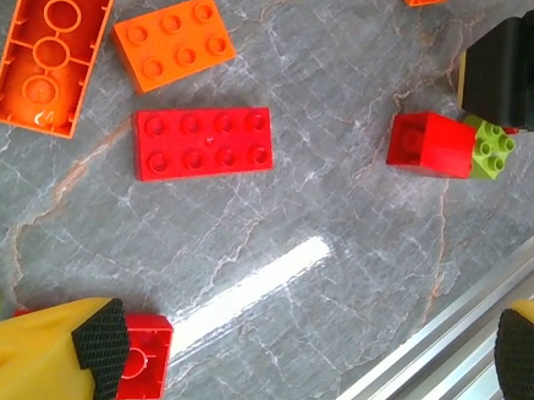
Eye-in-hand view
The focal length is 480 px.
Prompt: Looking from the camera, should the label 'the flat red two-by-four brick at (203,144) is on the left of the stubby lime brick at (489,149)' be rejected?
Response: No

Prompt: A vertical line starts at the photo's centre and slides sideways. To cross the stubby lime brick at (489,149) before reaching a side edge, which way should it slide, left or right?
Response: Right

Prompt: Where would you grab the stubby red brick at (433,144), its left or right side, to pull it out toward the nearest side edge of the image?
Response: Right

Prompt: If I stand where the camera is, which way do I move my hand to go from the flat red two-by-four brick at (203,144) to the upturned orange two-by-four brick at (50,49), right or left?
Response: Left

Prompt: A speaker who always confuses left and right asks for 'the right one' of the orange two-by-three brick at (174,40) and the upturned orange two-by-four brick at (50,49) in this picture. Which do they actually want, the upturned orange two-by-four brick at (50,49) or the orange two-by-three brick at (174,40)?
Response: The upturned orange two-by-four brick

Prompt: Which direction should the stubby red brick at (433,144) be nudged, right or left, to bring it sideways toward the orange two-by-three brick at (174,40) in the picture?
Response: Left

